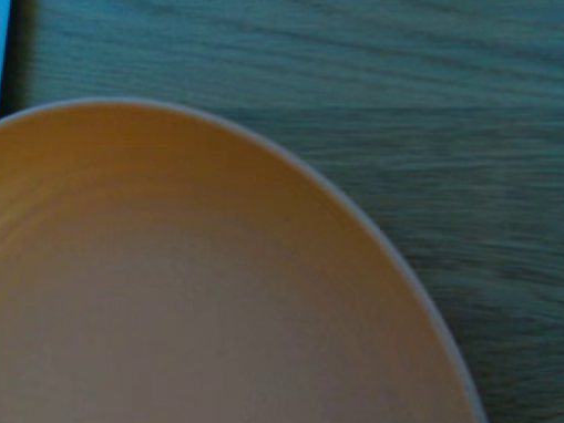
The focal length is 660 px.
Operator: What's the depth of point (532,92) in this frame? Answer in cm. Round it.
Robot: Maybe 18 centimetres.
Operator: Give me the range from the camera to point (219,3). Answer in cm. Round it.
Robot: It's 22 centimetres away.
Operator: From the camera, how far is point (416,130)? Answer in cm. Round it.
Robot: About 19 centimetres.
Operator: Looking at this photo, what's the depth of point (485,163)? Answer in cm. Round it.
Robot: 19 centimetres from the camera.
Operator: Which is nearer to the camera, would you say: point (94,17) or point (393,49)?
Robot: It's point (393,49).
Operator: Is point (328,136) nearer than 40 centimetres to the camera or not?
Robot: Yep.
